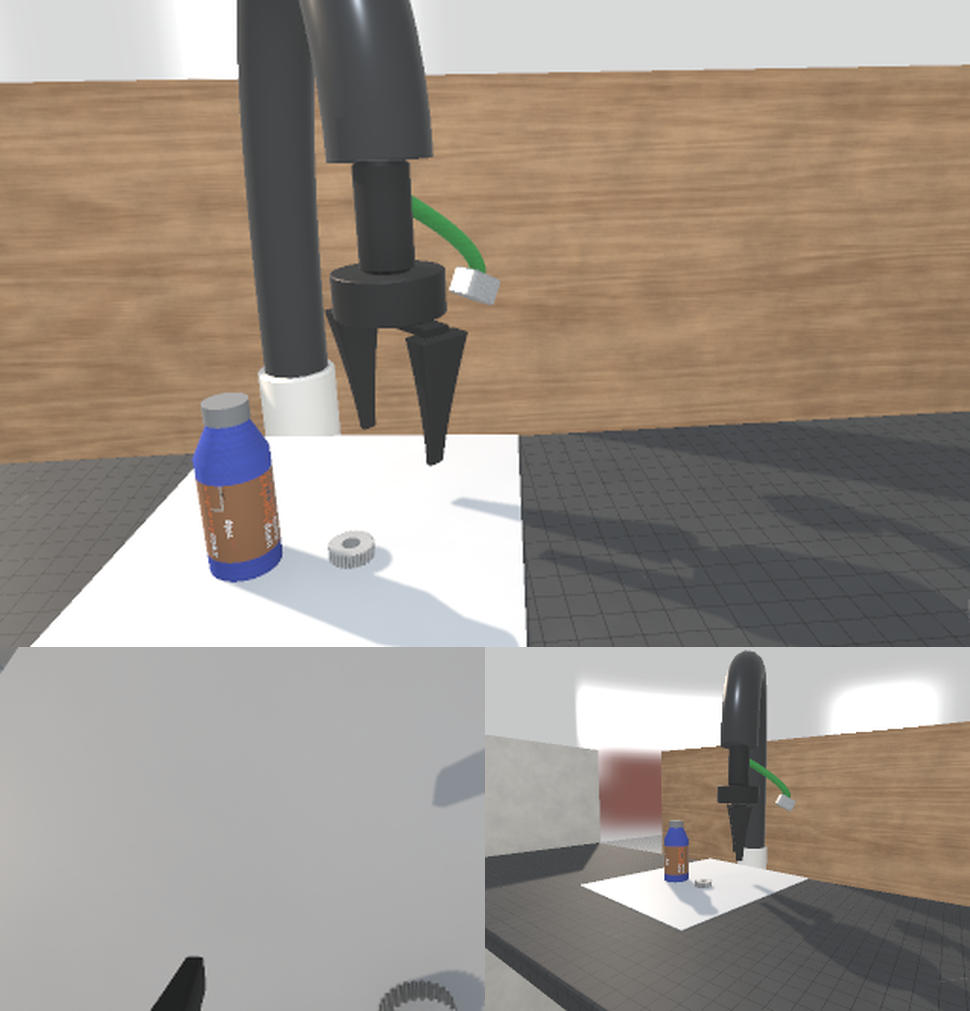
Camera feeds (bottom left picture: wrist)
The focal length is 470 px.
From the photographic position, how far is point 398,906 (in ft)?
0.571

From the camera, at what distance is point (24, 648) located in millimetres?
151

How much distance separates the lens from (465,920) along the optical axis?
0.567 feet

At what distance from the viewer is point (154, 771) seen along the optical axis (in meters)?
0.163

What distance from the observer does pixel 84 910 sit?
0.635 feet
